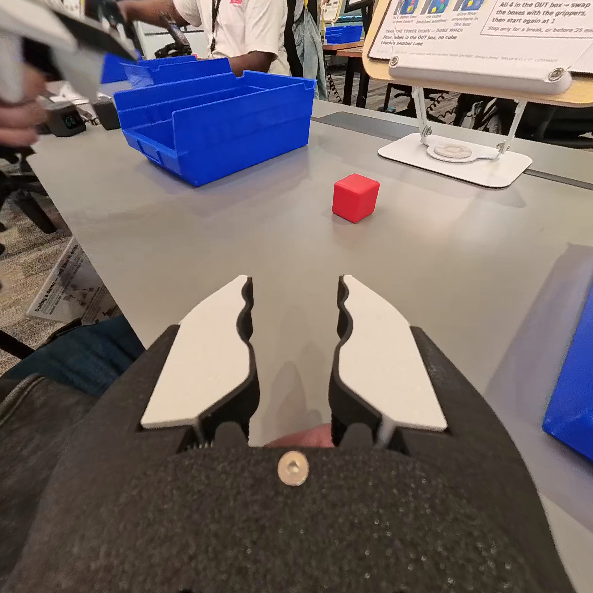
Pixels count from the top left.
shallower of the point at 331,98 and the point at 318,53	the point at 318,53
depth to the point at 557,75	0.26 meters
the point at 199,263 or the point at 514,155 nearer camera	the point at 199,263
the point at 237,357 range from camera	0.08 meters
